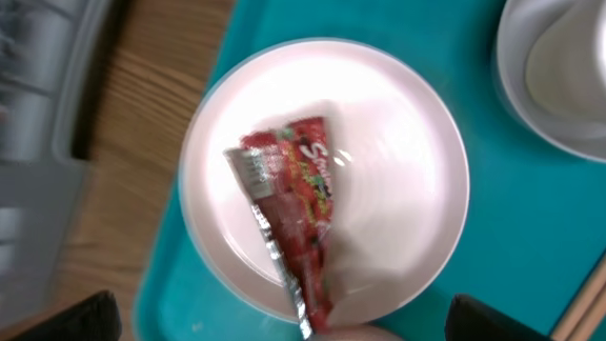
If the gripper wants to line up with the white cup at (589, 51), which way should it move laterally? Right.
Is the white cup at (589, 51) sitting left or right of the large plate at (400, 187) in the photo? Right.
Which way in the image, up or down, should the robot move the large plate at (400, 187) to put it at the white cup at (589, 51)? Up.
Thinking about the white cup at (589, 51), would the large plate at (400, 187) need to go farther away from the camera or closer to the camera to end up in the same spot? Closer.
